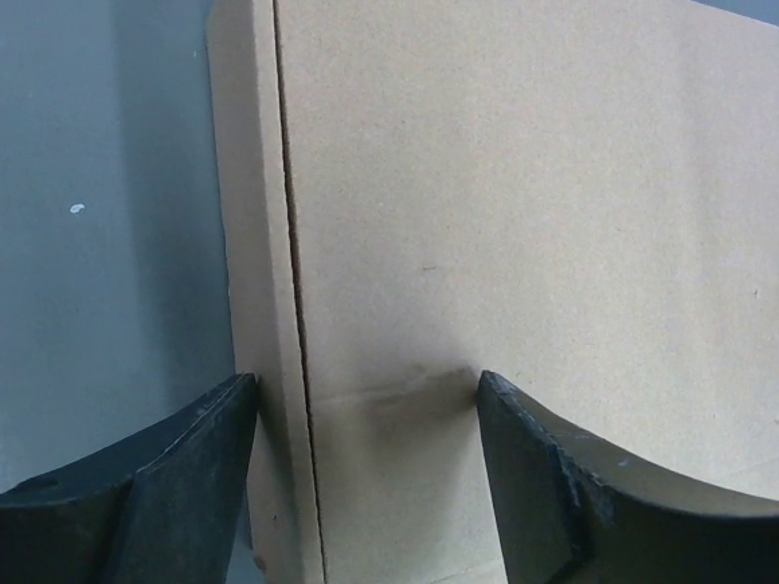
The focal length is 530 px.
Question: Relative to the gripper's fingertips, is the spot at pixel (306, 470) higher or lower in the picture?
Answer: Lower.

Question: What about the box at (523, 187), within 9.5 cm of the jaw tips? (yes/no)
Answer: Yes.

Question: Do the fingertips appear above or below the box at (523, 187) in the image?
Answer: Below.

